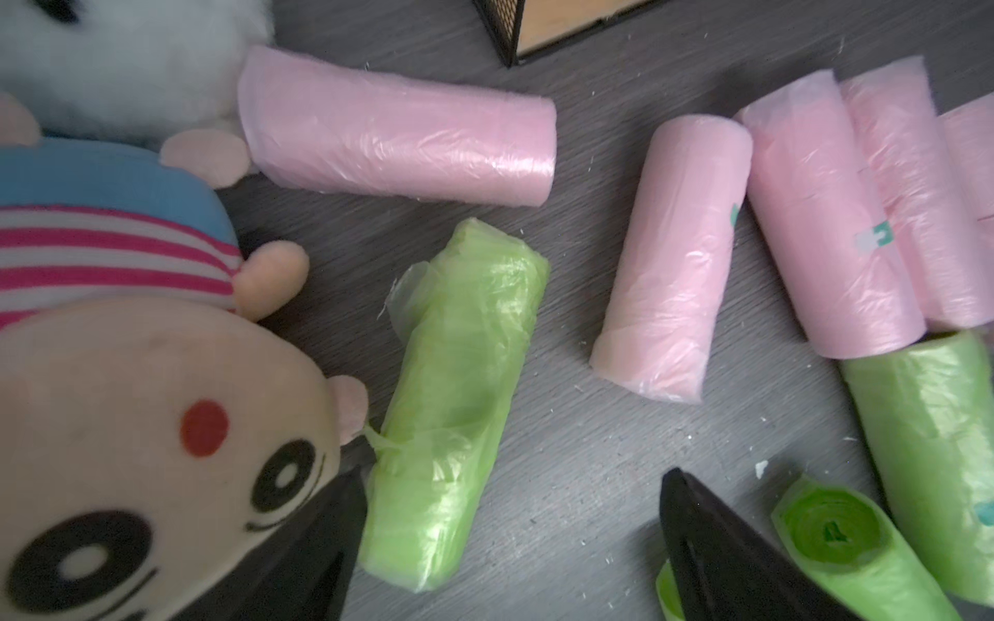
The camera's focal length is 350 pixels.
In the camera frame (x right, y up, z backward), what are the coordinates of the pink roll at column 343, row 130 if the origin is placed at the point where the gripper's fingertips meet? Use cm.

-6.9, 11.8, -5.3

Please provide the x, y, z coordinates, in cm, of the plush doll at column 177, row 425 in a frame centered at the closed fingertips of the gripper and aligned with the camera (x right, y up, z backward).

-9.4, 1.7, -0.3

